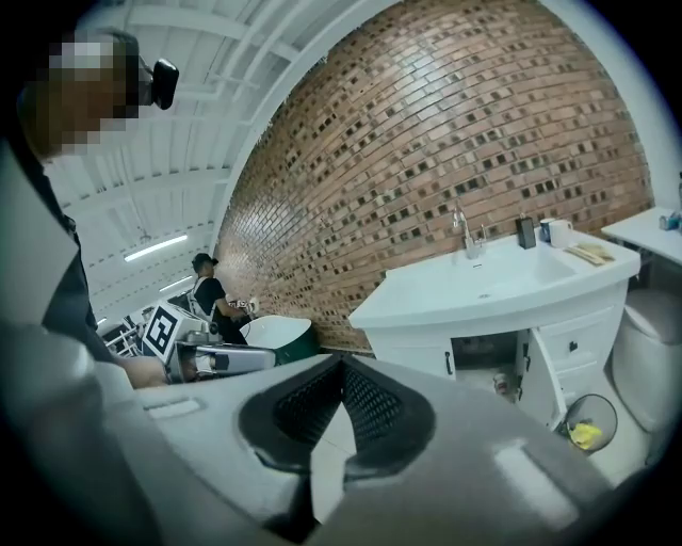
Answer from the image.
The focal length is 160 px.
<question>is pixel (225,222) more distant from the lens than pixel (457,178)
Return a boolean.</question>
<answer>True</answer>
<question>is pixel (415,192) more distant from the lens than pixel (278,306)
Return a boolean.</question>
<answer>False</answer>
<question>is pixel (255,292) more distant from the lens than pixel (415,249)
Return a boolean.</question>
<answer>True</answer>
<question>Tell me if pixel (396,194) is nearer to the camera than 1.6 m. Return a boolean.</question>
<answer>True</answer>
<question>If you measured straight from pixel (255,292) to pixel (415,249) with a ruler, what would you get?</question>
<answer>2.466 m</answer>
